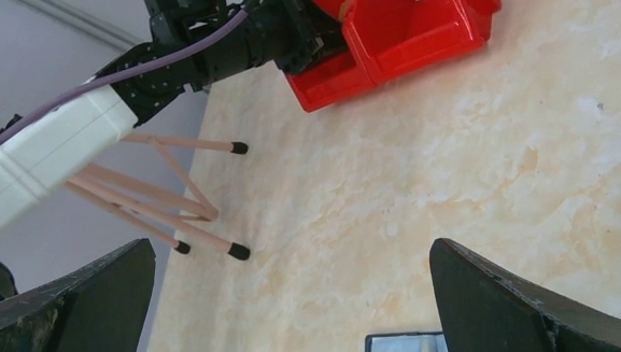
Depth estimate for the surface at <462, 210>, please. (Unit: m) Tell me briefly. The surface at <462, 210> lies at roughly 0.376 meters from the camera.
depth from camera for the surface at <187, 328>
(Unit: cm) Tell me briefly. Seen from the camera, the surface at <187, 328> lies at a depth of 68.5 centimeters.
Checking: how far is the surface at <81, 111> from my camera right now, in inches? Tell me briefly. In this image, the depth of the surface at <81, 111> is roughly 15.2 inches.
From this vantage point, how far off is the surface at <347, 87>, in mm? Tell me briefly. The estimated depth of the surface at <347, 87> from the camera is 512 millimeters.
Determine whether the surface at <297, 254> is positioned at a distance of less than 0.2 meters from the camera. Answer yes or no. no
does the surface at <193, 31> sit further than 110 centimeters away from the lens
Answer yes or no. no
